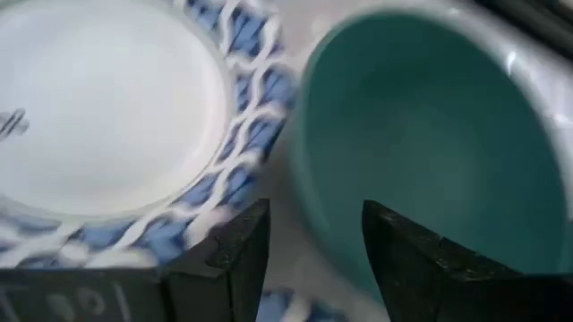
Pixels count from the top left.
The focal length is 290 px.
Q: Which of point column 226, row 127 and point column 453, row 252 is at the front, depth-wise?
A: Point column 453, row 252 is nearer.
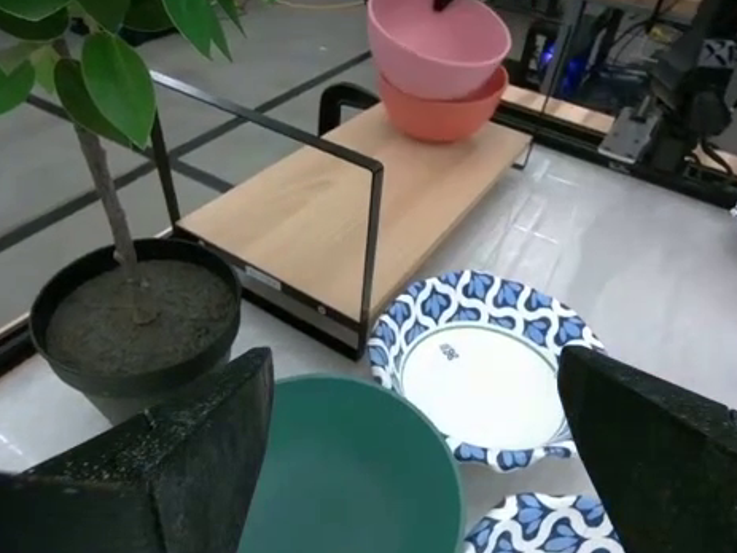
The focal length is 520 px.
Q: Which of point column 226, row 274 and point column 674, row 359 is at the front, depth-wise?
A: Point column 226, row 274 is nearer.
